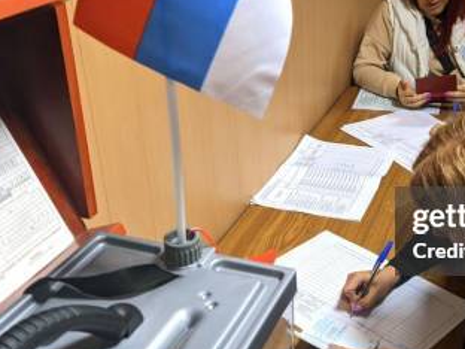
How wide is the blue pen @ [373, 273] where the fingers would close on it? 0.01 m.
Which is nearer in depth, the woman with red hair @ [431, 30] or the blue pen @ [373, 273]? The blue pen.
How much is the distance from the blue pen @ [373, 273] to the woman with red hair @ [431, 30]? 1.09 m.
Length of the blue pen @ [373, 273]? 0.15 m.
